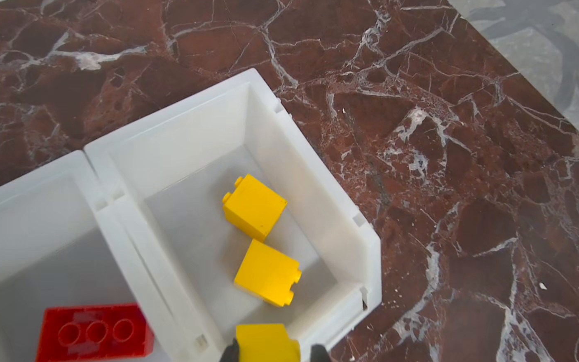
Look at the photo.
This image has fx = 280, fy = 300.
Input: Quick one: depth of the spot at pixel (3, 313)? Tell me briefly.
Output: Somewhere near 0.179 m.
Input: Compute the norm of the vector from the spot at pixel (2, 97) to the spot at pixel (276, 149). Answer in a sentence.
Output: They're about 0.251 m apart.
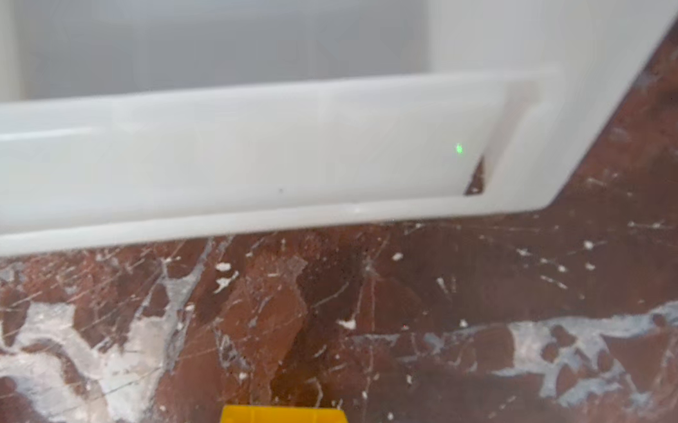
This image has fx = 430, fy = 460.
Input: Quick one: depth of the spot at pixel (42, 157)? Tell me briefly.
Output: Somewhere near 0.063 m.
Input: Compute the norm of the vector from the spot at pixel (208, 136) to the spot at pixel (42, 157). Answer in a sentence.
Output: They're about 0.026 m apart.
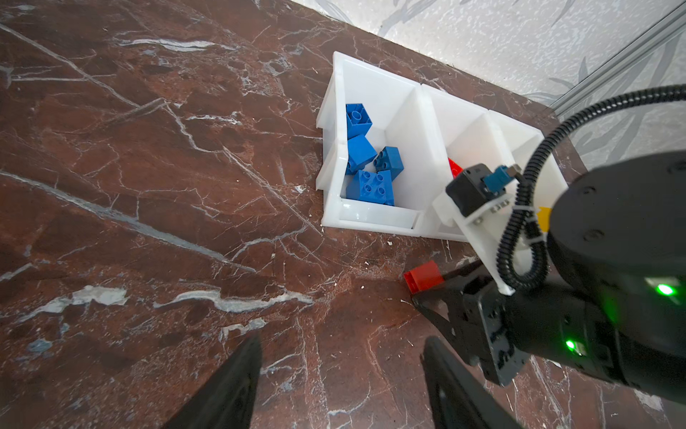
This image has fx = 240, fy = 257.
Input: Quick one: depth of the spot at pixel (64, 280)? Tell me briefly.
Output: Somewhere near 0.175 m.
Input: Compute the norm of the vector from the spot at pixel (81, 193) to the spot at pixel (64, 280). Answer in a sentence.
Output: They're about 0.068 m apart.
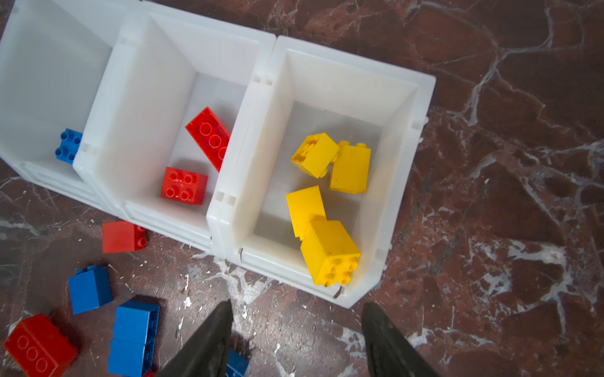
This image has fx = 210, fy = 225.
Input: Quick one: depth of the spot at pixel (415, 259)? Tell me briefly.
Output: Somewhere near 0.217 m.
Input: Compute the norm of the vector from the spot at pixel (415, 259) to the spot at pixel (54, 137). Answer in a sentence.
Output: They're about 0.409 m apart.
